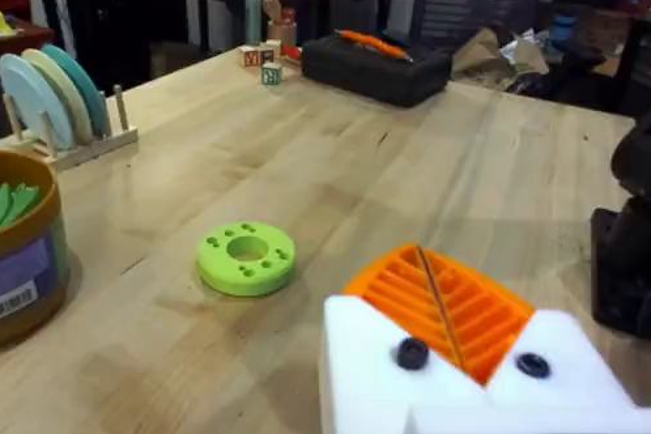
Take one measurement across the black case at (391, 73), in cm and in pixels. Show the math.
Physical size ≈ 26.7 cm
Endpoints: (302, 60), (448, 82)
Size in pixels = sqrt((448 - 302)^2 + (82 - 60)^2) = 148 px
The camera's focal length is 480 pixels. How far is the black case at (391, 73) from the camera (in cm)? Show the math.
Distance = focal length * physical size / size in pixels = 480 * 26.7 / 148 = 86.6 cm
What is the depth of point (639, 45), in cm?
144.8
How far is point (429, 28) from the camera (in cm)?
169.7
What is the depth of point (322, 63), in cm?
84.7
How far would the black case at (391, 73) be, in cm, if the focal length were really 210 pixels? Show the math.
Distance = focal length * physical size / size in pixels = 210 * 26.7 / 148 = 37.9 cm
